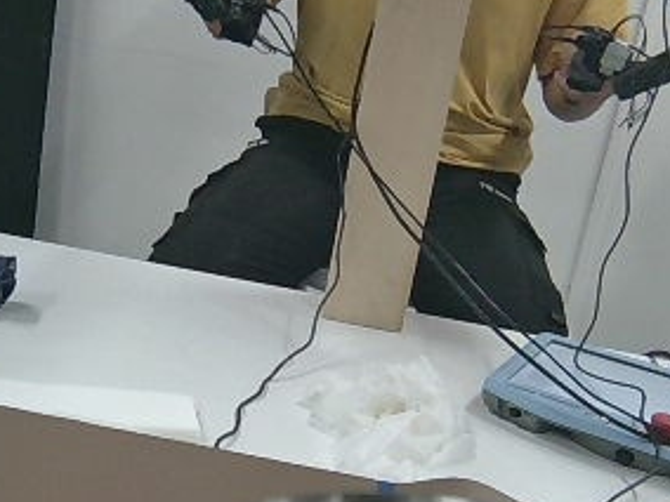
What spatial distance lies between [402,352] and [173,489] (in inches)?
24.34

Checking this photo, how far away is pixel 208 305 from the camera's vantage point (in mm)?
1219

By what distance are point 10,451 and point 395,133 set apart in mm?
703

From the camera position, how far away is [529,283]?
1.48 meters

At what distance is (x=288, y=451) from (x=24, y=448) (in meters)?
0.33

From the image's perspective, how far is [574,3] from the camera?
5.285 ft

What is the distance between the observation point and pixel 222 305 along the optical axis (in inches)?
48.33

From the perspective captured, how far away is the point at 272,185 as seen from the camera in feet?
5.06

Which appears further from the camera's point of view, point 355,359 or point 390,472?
point 355,359

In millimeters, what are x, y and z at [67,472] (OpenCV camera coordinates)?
(-146, 121, 585)

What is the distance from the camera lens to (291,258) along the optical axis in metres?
1.50

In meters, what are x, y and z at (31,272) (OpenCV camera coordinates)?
(-0.342, 0.023, 1.223)

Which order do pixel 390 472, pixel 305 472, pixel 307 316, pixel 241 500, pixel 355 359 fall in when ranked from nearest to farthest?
pixel 241 500 < pixel 305 472 < pixel 390 472 < pixel 355 359 < pixel 307 316

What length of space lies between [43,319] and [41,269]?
0.16 metres

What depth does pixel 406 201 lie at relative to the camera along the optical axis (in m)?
1.23

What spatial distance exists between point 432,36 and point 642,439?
18.57 inches

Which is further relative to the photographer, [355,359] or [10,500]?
[355,359]

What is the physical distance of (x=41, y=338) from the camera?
103.8 centimetres

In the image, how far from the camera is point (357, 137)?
3.946 feet

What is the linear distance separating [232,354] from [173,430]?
0.686 ft

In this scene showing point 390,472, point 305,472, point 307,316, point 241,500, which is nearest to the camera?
point 241,500

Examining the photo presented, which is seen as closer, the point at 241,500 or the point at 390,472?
the point at 241,500

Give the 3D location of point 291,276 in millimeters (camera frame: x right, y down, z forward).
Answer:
(-60, 36, 1507)
